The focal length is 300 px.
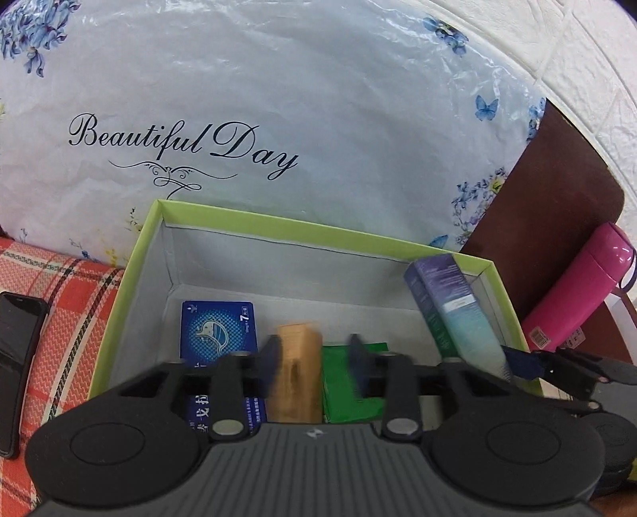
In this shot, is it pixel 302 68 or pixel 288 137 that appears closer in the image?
pixel 302 68

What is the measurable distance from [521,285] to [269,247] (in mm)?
277

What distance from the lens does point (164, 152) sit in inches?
6.53

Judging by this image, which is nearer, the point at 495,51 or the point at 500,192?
the point at 495,51

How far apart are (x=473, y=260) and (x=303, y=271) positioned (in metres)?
0.146

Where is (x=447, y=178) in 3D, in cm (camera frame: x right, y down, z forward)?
(9.3, -6.3, 18.5)

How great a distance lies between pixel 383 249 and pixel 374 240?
1.1 cm

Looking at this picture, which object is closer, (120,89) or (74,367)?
(120,89)

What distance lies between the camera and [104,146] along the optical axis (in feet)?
0.508

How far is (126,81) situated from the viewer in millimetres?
126

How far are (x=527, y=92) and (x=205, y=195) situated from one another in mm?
236

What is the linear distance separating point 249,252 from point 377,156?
0.109 metres

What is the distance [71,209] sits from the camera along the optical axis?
0.190 meters

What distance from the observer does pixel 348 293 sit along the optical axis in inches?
9.83

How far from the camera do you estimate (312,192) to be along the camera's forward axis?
194 mm

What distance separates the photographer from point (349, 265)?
222 mm

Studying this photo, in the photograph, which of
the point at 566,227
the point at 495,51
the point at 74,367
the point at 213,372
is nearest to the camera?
the point at 213,372

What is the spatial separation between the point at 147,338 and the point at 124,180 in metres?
0.115

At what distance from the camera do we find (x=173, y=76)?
13.0 cm

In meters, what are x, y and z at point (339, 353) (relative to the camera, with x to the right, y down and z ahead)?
(0.019, 0.063, 0.213)

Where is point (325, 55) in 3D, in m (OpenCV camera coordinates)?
(0.006, -0.115, 0.129)

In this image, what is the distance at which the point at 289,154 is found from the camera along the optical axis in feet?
0.570

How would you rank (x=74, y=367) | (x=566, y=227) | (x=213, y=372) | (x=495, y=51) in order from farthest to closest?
(x=566, y=227)
(x=74, y=367)
(x=495, y=51)
(x=213, y=372)
